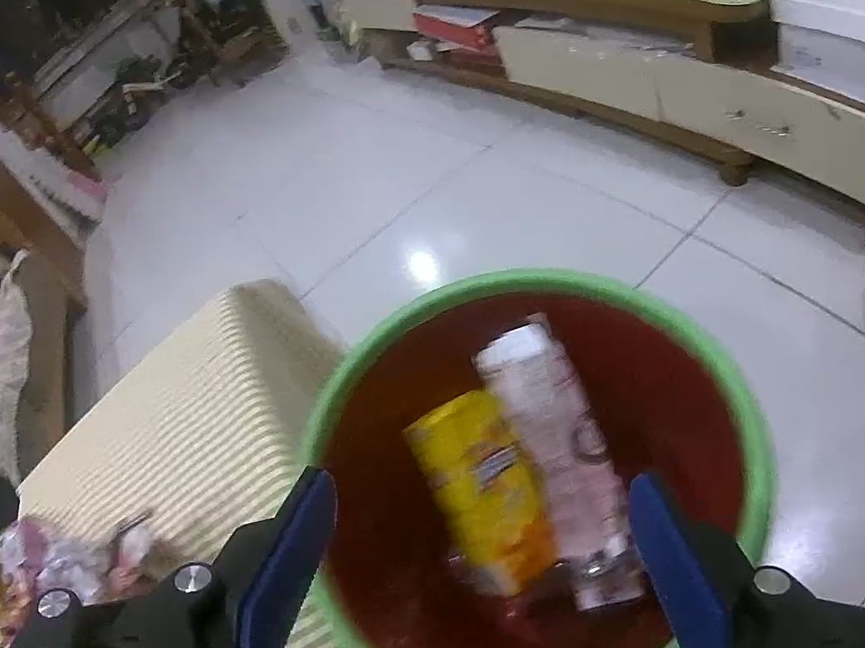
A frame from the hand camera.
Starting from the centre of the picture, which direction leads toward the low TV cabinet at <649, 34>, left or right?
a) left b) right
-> b)
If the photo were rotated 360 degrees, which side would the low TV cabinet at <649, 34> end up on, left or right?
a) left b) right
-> b)
